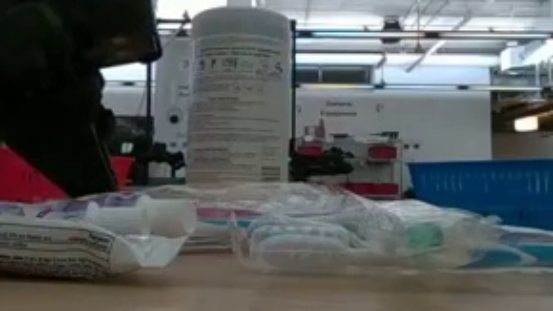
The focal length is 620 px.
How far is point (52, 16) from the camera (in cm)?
28.7
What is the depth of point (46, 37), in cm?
28.1
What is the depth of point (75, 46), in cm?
30.3
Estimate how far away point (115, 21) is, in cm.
35.9
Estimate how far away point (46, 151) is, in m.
0.334
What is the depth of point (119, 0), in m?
0.363
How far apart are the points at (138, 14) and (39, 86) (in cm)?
7.3
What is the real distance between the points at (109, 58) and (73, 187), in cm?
9.5
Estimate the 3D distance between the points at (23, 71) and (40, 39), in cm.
3.4
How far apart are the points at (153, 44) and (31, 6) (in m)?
0.111
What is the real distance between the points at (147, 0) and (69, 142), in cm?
9.5
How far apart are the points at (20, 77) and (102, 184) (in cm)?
7.2
